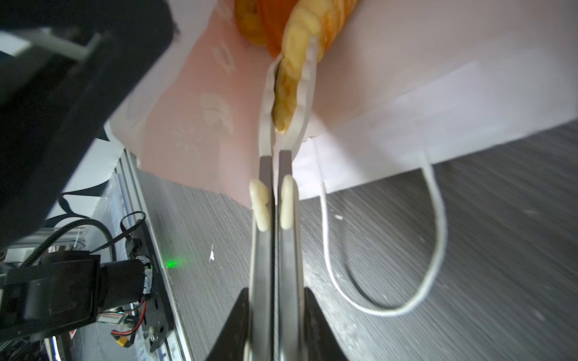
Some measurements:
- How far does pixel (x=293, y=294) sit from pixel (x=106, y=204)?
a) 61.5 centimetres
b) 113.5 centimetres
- a
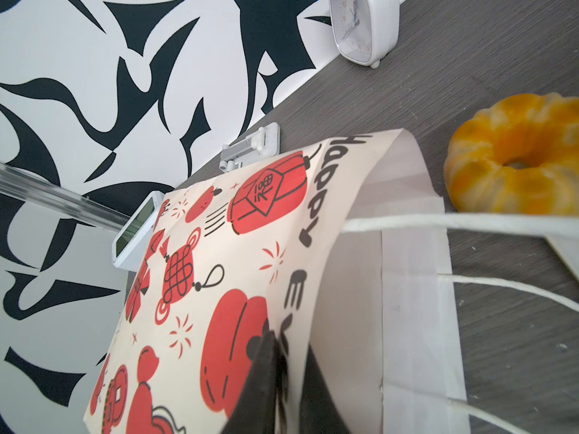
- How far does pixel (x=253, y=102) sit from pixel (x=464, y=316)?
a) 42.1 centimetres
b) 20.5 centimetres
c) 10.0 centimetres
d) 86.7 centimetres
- a
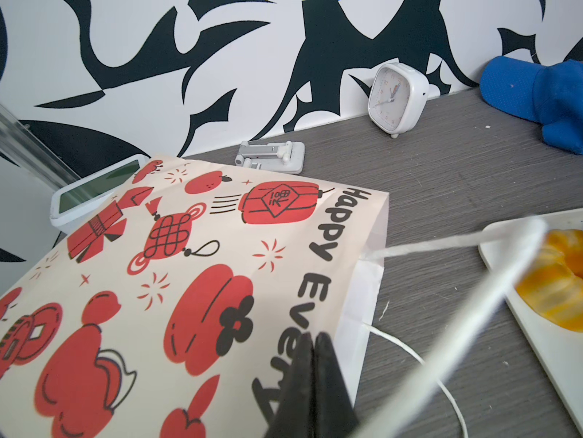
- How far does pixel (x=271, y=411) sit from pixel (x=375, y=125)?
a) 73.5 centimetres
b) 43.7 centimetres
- b
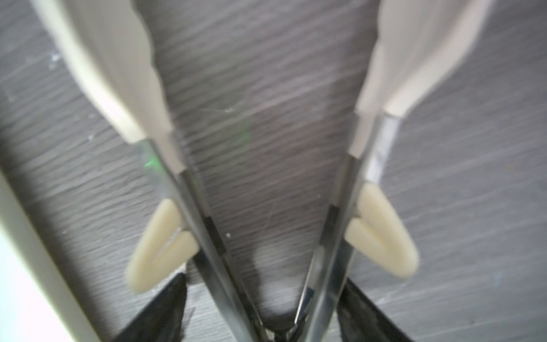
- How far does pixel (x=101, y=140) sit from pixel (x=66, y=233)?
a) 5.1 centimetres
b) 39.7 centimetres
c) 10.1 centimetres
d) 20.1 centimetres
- a
